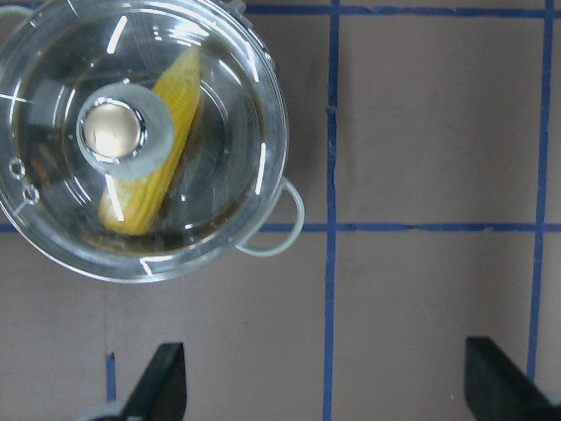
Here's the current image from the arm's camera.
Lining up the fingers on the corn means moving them 154 millimetres to the left and 15 millimetres up.
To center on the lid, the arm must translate left.
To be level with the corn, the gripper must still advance 254 millimetres.
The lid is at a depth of 308 millimetres.
